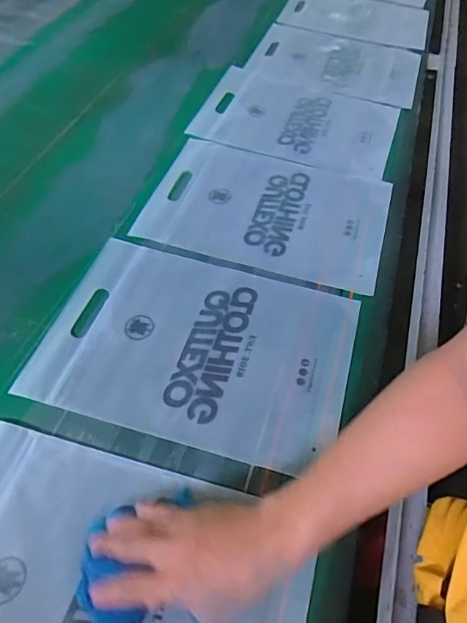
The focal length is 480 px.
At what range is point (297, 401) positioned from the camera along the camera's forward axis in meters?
0.573

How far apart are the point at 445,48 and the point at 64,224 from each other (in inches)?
37.23

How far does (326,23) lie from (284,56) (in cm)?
19.0

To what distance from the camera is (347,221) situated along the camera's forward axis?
2.413 feet

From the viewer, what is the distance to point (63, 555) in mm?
491

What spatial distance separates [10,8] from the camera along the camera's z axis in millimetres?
1085

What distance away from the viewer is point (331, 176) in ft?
2.611

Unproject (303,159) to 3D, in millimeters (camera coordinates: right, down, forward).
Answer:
(124, -267, 820)

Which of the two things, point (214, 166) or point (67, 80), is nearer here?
point (214, 166)

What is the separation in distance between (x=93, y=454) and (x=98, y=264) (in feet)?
0.875

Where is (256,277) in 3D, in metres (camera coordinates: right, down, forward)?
(0.033, -0.050, 0.677)

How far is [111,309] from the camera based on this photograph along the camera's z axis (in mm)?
643

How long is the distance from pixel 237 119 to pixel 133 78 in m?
0.233

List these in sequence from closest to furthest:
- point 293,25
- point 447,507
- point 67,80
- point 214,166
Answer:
point 447,507 → point 214,166 → point 67,80 → point 293,25

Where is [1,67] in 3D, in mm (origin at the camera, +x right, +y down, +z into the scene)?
(-459, -486, 959)

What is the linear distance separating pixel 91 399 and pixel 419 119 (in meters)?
0.835

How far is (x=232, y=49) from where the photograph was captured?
0.994 m

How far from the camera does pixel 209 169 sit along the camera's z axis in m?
0.803

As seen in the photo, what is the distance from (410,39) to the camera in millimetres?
1052

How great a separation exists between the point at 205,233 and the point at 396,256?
0.954 ft

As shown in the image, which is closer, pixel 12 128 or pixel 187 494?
pixel 187 494

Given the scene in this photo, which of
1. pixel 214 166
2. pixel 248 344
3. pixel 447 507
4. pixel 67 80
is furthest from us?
pixel 67 80

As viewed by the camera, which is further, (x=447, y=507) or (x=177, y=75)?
(x=177, y=75)
